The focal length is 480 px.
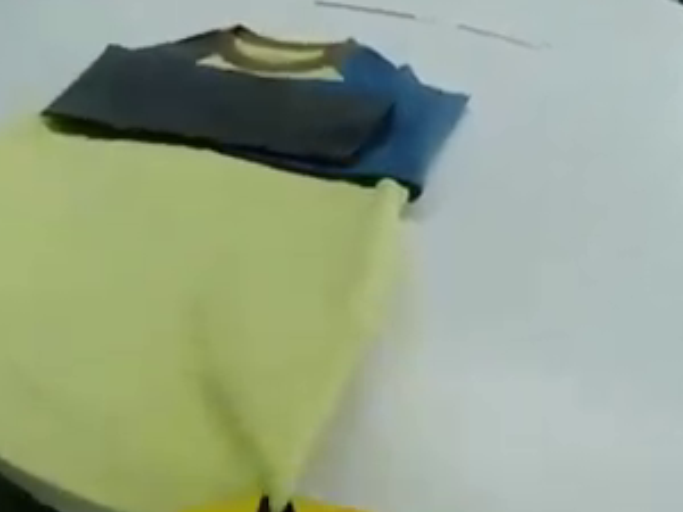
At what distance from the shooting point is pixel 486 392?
0.23 meters

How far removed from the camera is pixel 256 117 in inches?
14.27

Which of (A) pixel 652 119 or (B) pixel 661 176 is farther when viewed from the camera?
(A) pixel 652 119

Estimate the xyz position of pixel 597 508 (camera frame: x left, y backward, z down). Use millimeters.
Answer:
(-131, -190, 119)

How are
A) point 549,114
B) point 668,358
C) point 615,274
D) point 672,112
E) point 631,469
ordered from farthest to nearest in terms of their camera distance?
1. point 672,112
2. point 549,114
3. point 615,274
4. point 668,358
5. point 631,469

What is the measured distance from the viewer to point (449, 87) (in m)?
0.42

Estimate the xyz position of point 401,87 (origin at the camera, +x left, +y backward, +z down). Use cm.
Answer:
(-5.4, -39.6, -14.5)

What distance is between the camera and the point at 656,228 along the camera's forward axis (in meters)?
0.31

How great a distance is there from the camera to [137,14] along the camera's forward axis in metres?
0.54

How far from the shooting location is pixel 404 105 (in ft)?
1.23

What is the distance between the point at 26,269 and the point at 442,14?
52.8 cm

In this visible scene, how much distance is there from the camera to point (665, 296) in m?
0.27

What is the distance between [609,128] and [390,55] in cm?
22.4

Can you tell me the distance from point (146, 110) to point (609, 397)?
39.0cm

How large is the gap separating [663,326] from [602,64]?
371 mm

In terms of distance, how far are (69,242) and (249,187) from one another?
0.392ft

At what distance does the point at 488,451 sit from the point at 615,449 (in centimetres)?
7.5

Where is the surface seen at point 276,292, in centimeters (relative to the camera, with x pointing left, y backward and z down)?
(3.3, -24.1, 1.8)

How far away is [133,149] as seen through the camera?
332 millimetres

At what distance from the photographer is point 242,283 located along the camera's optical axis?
0.798 ft

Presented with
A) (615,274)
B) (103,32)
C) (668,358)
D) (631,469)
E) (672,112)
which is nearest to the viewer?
(631,469)

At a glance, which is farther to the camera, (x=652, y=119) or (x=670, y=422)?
(x=652, y=119)

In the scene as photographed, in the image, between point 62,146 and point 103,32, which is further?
point 103,32
